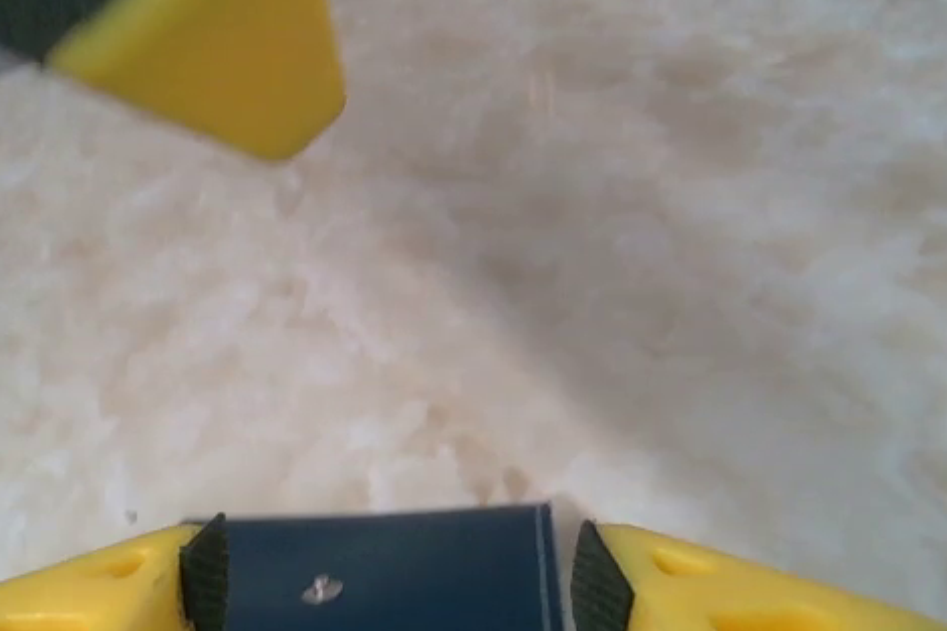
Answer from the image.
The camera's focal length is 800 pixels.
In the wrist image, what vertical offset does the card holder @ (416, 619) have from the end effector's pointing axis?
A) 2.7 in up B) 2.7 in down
B
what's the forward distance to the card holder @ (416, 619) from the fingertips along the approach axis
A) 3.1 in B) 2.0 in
B
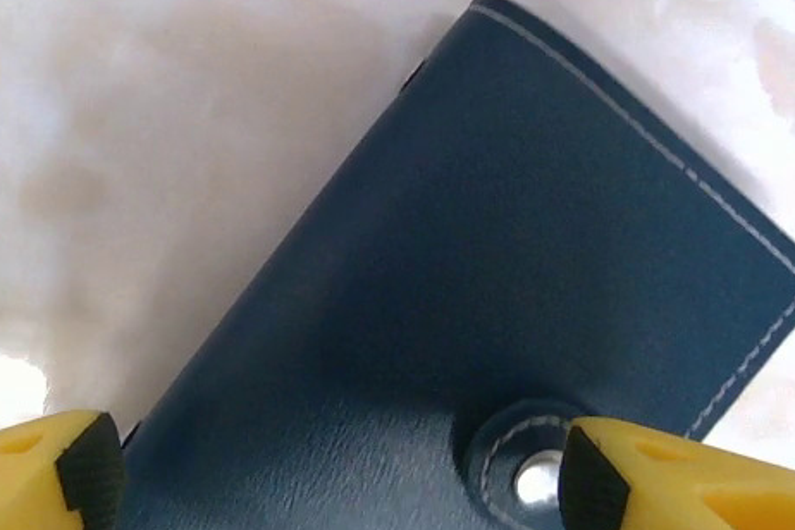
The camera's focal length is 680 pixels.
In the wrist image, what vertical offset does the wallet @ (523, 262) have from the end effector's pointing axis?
0.6 in up
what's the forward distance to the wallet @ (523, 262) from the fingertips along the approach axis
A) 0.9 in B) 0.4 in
A
